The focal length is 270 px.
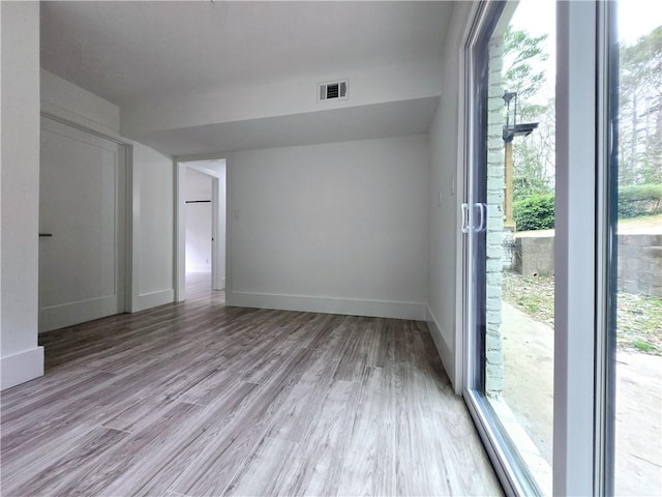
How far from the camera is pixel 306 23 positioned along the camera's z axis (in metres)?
1.88

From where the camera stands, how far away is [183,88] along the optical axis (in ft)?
9.01

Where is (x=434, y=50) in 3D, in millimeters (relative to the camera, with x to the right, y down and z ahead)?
(823, -1569, 2137)

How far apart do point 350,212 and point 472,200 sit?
1.88 metres

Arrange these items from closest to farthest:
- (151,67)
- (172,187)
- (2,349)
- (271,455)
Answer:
1. (271,455)
2. (2,349)
3. (151,67)
4. (172,187)

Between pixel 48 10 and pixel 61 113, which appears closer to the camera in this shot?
pixel 48 10

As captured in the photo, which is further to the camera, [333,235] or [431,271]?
[333,235]

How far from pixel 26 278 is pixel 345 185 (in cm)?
277

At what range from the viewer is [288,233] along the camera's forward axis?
11.4 feet

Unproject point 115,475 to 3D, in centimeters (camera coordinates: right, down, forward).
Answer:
(-76, 80, 95)

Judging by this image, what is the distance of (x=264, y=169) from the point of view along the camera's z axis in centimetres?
353

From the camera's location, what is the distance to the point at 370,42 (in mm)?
2059

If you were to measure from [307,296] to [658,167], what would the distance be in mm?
3131

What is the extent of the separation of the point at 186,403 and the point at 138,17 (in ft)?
8.25

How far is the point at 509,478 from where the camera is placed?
2.89 ft

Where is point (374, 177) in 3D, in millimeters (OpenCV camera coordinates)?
(515, -831, 3162)

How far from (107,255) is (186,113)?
6.25 feet

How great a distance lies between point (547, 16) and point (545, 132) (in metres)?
0.34

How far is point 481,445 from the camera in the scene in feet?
3.63

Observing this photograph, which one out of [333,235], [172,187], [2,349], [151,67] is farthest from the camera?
[172,187]

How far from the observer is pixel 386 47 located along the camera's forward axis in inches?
82.6

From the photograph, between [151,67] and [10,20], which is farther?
[151,67]

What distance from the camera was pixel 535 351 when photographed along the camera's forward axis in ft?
2.95
